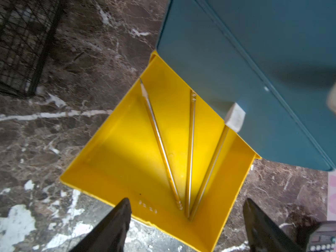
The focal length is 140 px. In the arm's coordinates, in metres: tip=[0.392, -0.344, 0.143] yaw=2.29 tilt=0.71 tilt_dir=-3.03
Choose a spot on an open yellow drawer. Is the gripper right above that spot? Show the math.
Open yellow drawer: pixel (120, 152)
Going straight down, the gripper lands at: (148, 170)
Gap right in the image ≈ -0.039 m
Gap up in the image ≈ 0.026 m
Image right, in the arm's axes = (cos(yaw), sin(yaw)) = (cos(2.29), sin(2.29)) = (-0.659, 0.752)
Image up, in the arm's axes = (-sin(yaw), cos(yaw)) = (-0.752, -0.659)
Move = gap right * image right + gap up * image up = -0.039 * (-0.659, 0.752) + 0.026 * (-0.752, -0.659) = (0.006, -0.046) m
New position = tip + move = (0.392, -0.344) + (0.006, -0.046) = (0.398, -0.390) m
Length of the move = sqrt(0.006^2 + (-0.046)^2) = 0.046 m
Lined up (within 0.02 m)? 0.046 >= 0.02, so no
